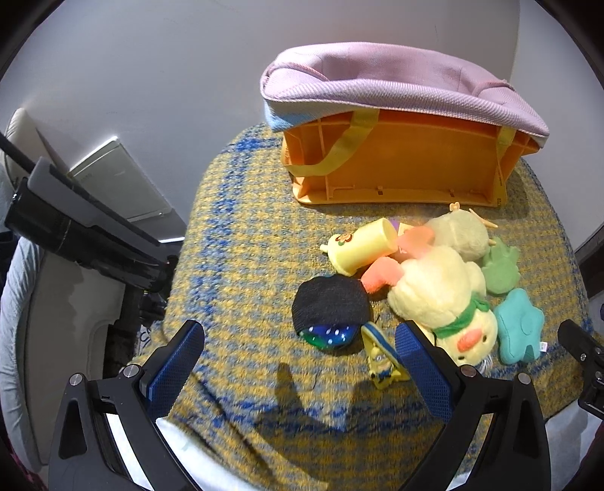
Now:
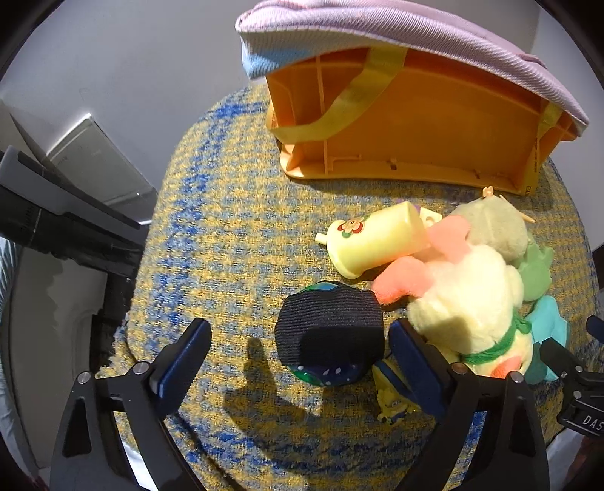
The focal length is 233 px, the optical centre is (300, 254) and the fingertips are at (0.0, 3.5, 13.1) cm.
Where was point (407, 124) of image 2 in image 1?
[388, 160]
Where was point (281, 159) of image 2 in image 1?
[293, 188]
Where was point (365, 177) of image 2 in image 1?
[358, 202]
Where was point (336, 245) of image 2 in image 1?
[334, 252]
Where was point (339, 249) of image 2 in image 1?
[336, 254]
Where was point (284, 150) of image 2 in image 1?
[295, 181]
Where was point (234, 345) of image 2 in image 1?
[258, 328]
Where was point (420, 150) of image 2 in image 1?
[400, 178]
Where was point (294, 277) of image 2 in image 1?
[304, 276]
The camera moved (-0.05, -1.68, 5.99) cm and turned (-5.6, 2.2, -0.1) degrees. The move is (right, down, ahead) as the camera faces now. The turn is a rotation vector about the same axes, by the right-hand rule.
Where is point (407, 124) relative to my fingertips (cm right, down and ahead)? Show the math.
In image 1: (388, 160)
Lens distortion: too large to triangulate
Depth by eye ≈ 14.0 cm
Right of the camera ≈ 8.0 cm
Down from the camera ≈ -9.7 cm
Offset = (right, down, depth) − fingertips = (8.0, -9.7, 14.0) − (0.0, 3.5, 13.1) = (8.0, -13.2, 0.9) cm
Between the fingers? no
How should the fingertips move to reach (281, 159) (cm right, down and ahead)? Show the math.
In image 1: (293, 188)
Lens distortion: small
Corrected for the turn = (293, 188) rotated by (5.6, -2.2, 0.1) degrees = (284, 162)
Disparity in x = 284 − 281 = 3 px, too small to triangulate
Depth by eye ≈ 20.3 cm
Right of the camera ≈ -1.8 cm
Down from the camera ≈ -8.8 cm
Offset = (right, down, depth) − fingertips = (-1.8, -8.8, 20.3) − (0.0, 3.5, 13.1) = (-1.8, -12.3, 7.2) cm
Between the fingers? no
